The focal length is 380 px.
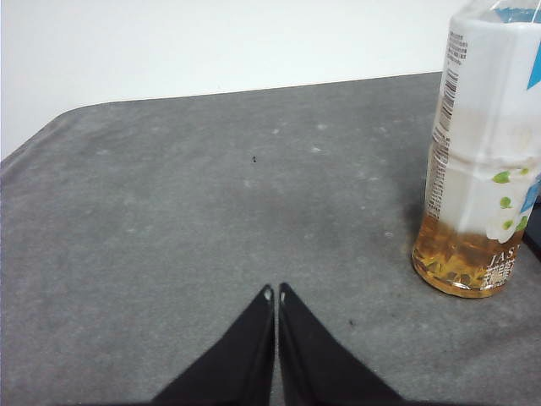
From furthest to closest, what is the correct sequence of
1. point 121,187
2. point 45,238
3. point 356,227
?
1. point 121,187
2. point 45,238
3. point 356,227

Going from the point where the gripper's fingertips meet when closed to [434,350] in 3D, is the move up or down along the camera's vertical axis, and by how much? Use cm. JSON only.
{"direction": "down", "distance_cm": 5.8}

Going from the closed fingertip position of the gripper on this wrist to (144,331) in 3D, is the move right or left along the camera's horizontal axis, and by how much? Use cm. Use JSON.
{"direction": "left", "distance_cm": 9.0}

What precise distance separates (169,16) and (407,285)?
55.6 cm

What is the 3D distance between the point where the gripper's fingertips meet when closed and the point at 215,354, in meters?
0.045

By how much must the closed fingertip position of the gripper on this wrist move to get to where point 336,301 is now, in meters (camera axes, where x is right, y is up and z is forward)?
(0.040, -0.039, 0.145)

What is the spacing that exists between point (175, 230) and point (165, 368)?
0.141 m

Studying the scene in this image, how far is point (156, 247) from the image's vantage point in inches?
13.11

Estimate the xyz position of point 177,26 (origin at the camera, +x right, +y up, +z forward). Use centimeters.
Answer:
(-15.9, 28.5, 62.0)

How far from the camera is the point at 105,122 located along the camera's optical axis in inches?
24.04

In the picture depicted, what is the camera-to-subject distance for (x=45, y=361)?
245 mm

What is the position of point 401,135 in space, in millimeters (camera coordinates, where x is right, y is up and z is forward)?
(156, 85, 480)

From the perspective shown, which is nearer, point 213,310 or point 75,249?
point 213,310

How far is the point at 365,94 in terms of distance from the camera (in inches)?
24.48

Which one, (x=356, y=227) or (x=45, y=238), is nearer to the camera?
(x=356, y=227)

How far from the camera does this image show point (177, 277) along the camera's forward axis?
0.301m

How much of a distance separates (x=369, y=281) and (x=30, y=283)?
0.872 feet

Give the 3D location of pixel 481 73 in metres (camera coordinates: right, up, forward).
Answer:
(0.105, 0.067, 0.197)

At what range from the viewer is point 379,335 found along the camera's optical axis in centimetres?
24.2

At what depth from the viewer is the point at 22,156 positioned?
0.520 metres

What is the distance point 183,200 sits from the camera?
1.294 feet

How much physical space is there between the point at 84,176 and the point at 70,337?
0.811ft

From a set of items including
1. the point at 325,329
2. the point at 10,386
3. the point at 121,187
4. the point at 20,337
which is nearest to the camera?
the point at 325,329

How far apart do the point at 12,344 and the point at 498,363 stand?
307 millimetres

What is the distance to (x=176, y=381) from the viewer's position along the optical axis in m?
0.072

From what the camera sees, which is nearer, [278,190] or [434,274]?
[434,274]

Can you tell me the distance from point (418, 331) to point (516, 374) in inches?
2.18
